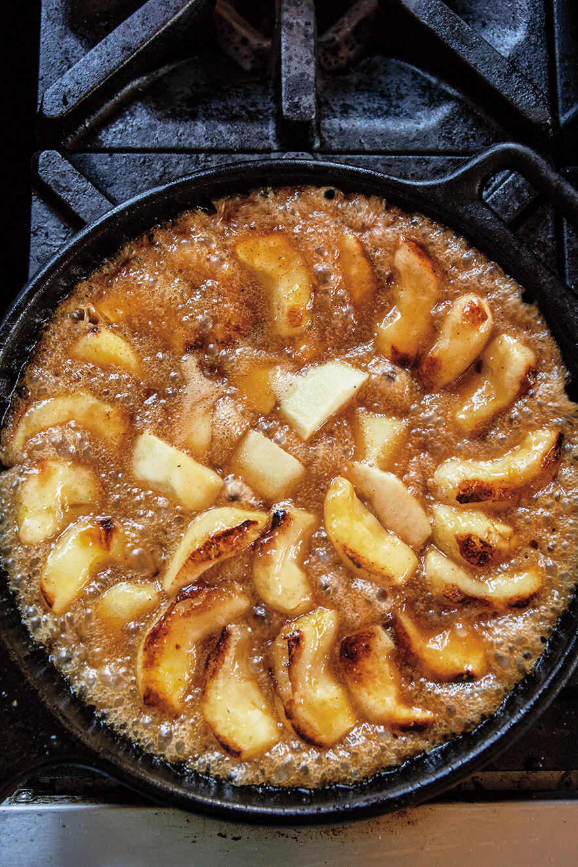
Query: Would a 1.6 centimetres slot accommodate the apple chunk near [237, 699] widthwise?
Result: No.
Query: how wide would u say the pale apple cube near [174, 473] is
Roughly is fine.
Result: 2 centimetres.
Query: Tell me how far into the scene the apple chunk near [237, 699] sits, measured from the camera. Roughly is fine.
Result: 41 centimetres.
